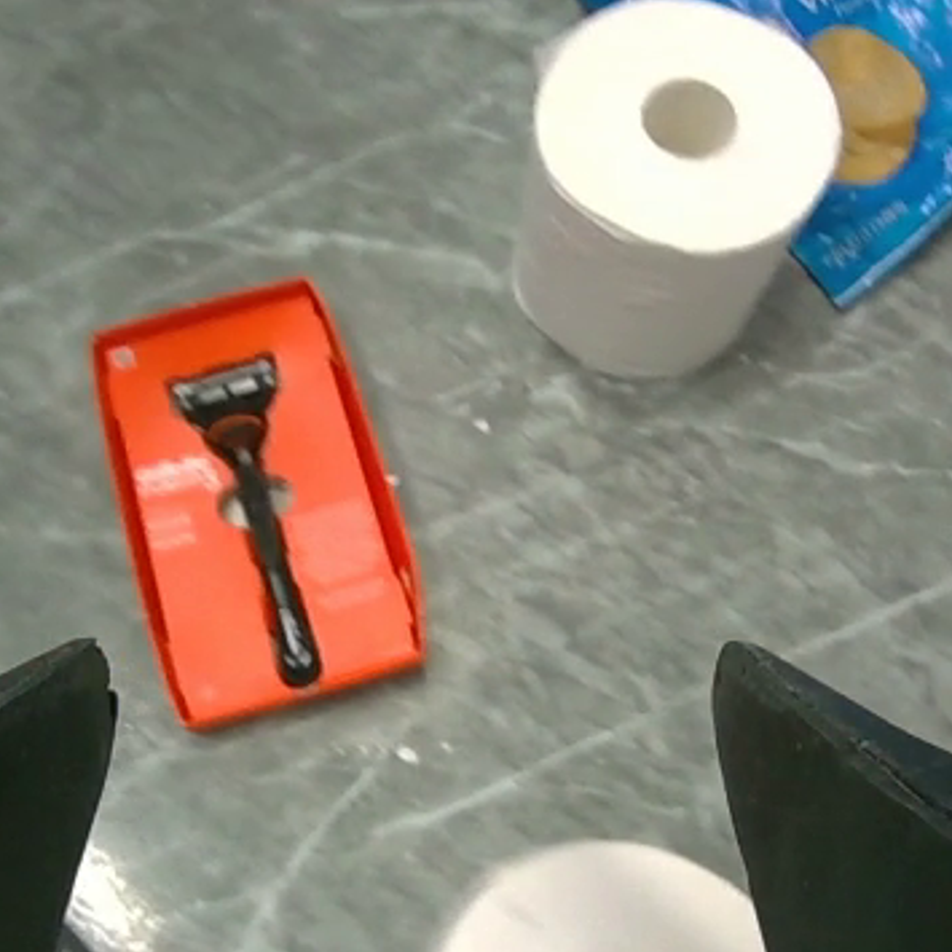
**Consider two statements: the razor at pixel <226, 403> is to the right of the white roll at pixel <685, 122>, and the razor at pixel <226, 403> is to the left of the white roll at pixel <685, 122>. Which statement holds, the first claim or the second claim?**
The second claim.

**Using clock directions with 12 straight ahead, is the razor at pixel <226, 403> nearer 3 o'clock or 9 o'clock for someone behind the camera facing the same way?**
9 o'clock.

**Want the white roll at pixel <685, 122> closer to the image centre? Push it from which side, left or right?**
Right.

